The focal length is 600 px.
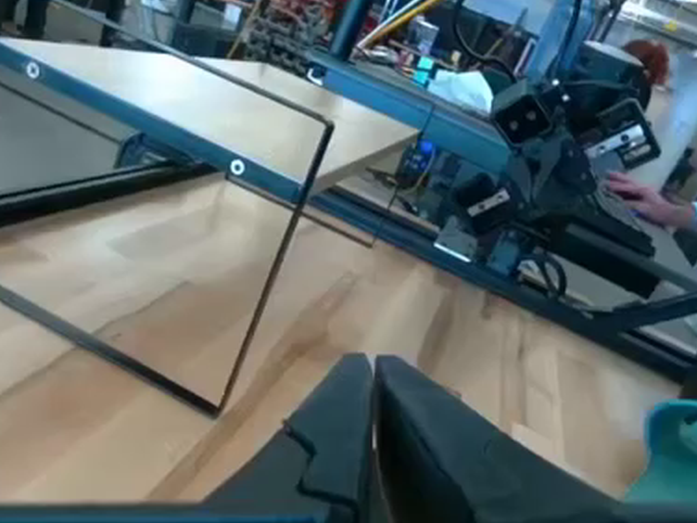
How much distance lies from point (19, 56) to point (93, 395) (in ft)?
0.697

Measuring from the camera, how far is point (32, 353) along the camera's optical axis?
35.9 cm

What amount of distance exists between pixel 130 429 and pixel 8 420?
0.065 metres

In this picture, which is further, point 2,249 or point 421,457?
point 2,249

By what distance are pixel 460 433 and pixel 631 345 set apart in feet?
2.494

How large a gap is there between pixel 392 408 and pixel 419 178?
2.616ft

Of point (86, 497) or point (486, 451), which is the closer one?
point (486, 451)

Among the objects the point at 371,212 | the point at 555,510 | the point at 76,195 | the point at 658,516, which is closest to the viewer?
the point at 658,516

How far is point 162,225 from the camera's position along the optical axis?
1.915ft

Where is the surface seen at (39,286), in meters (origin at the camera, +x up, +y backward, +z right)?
(-0.018, -0.431, -0.229)

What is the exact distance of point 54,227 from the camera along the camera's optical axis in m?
0.511

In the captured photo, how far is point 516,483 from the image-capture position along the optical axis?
6.1 cm

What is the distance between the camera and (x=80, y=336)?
15.49 inches

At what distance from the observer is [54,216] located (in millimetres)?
527

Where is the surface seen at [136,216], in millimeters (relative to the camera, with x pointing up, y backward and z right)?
(44, -580, -209)

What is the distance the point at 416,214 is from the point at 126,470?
0.626m

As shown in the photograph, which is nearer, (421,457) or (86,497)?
(421,457)

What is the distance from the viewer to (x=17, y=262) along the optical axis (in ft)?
1.468

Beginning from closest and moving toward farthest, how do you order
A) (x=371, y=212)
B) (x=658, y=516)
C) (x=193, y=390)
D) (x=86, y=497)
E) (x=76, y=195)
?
(x=658, y=516)
(x=86, y=497)
(x=193, y=390)
(x=76, y=195)
(x=371, y=212)

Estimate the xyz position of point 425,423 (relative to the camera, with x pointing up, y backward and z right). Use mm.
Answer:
(-21, -76, 10)

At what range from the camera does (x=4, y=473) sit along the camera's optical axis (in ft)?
0.931

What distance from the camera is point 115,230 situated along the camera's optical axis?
541mm

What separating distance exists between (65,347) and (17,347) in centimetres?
3.0
